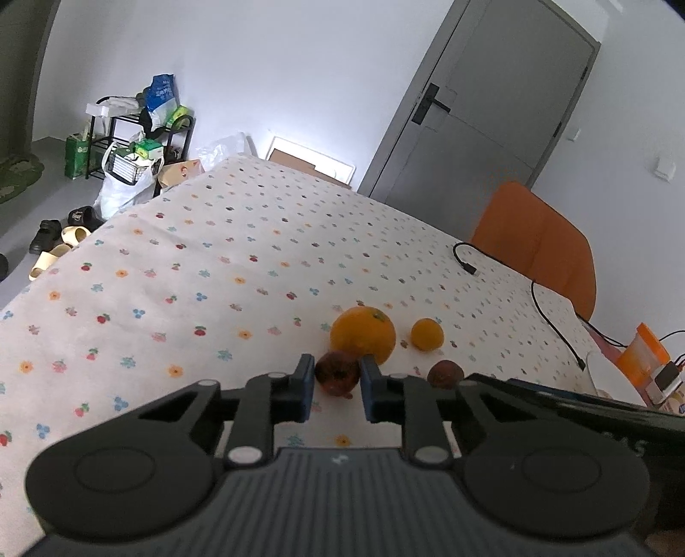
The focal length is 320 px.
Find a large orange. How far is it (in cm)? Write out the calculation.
Location: (360, 331)
Opposite edges: (333, 322), (395, 342)
Span in the image = √((395 − 333)² + (342 − 322)²) = 65 px
True span ≈ 3.8 cm
Depth = focal length × true span ÷ span in the image = 320 × 3.8 ÷ 65 = 18.7 cm
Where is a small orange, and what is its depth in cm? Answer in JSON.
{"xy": [427, 331], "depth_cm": 22.9}
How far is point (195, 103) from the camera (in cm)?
140.9
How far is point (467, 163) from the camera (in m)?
1.521
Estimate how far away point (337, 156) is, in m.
1.573
